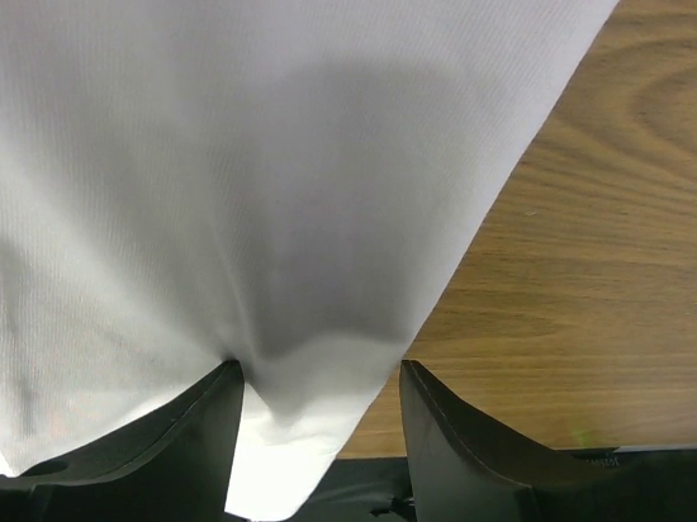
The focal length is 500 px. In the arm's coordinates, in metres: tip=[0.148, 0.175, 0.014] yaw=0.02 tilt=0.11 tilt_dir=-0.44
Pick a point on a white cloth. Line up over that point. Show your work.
White cloth: at (179, 186)
Going straight down, the gripper lands at: (319, 372)
Error right in the picture ≈ -0.024 m
Error up in the picture ≈ 0.068 m
Picture right, in the arm's axes = (cos(yaw), sin(yaw)) = (cos(0.02), sin(0.02)) = (1.000, 0.020)
Picture up, in the arm's axes = (-sin(yaw), cos(yaw)) = (-0.020, 1.000)
Move = error right × picture right + error up × picture up = -0.024 × (1.000, 0.020) + 0.068 × (-0.020, 1.000) = (-0.025, 0.068) m
Target = tip + move = (0.148, 0.175) + (-0.025, 0.068) = (0.123, 0.243) m
Length of the move = √((-0.025)² + 0.068²) = 0.072 m
Lined up already (within 0.02 m)? 0.072 ≥ 0.02, so no
